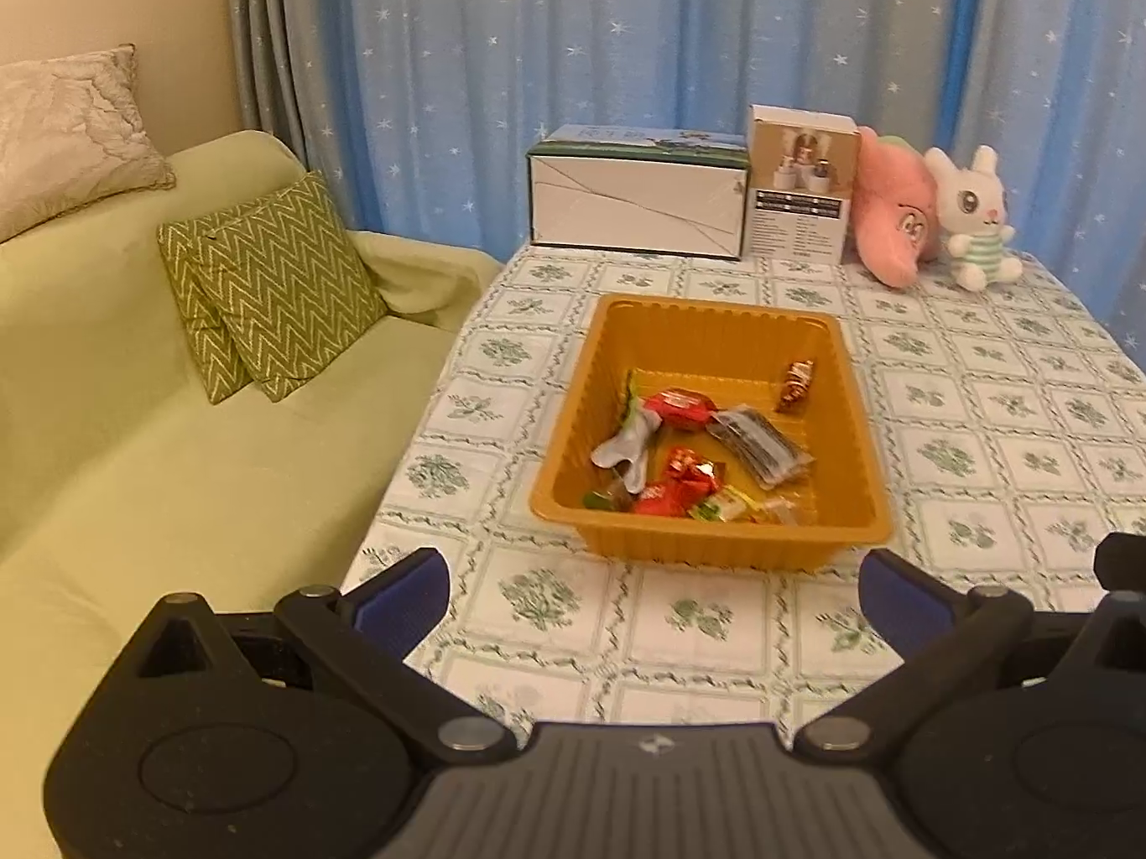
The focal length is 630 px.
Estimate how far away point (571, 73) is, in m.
1.02
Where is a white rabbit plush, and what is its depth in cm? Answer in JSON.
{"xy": [971, 206], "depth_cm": 69.4}
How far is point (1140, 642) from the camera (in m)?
0.07
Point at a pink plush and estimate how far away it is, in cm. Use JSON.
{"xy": [897, 187], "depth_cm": 73.5}
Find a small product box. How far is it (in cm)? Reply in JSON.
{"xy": [608, 187], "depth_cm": 73.9}
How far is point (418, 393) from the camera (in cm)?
108.5
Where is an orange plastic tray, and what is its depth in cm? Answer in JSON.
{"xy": [724, 351], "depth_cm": 55.9}
